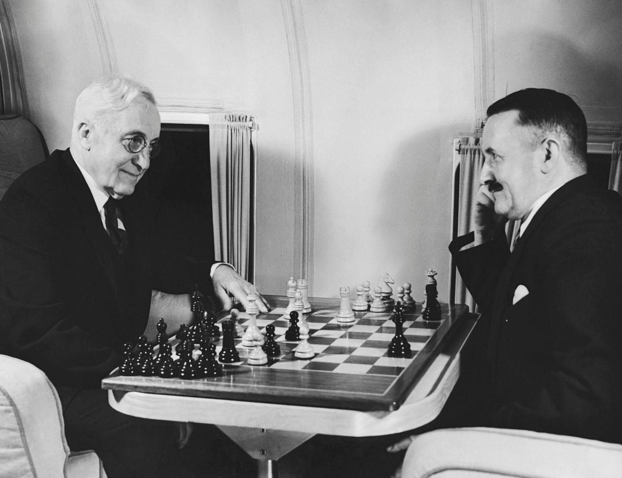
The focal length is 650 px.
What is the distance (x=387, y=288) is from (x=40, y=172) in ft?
5.47

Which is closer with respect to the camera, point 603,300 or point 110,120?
point 603,300

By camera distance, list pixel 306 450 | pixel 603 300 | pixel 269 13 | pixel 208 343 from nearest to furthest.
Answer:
pixel 603 300 < pixel 208 343 < pixel 306 450 < pixel 269 13

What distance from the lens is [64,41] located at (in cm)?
455

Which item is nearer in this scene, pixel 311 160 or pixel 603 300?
pixel 603 300

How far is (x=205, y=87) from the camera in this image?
4465mm

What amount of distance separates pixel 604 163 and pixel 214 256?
104 inches

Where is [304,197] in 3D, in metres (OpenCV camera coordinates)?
(-0.05, -0.29, 4.50)

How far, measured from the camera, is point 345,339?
2514 mm

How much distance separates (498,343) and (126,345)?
1242mm

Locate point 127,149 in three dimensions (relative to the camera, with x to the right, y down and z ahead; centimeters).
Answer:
(-78, -38, 274)

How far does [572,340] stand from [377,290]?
139 cm

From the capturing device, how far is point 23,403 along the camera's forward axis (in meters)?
2.00

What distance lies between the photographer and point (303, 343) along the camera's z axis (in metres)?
2.24

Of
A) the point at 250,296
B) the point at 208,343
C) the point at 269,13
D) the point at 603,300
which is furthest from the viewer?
the point at 269,13

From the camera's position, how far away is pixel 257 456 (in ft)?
6.78

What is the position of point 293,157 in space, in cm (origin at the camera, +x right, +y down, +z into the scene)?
(-12, -57, 448)

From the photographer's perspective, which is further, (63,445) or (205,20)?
(205,20)

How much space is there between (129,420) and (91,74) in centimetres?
312

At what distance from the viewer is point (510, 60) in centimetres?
403

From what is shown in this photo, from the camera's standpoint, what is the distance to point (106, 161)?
2.73 meters

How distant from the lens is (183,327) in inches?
92.0

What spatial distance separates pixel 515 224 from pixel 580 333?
2.26 m
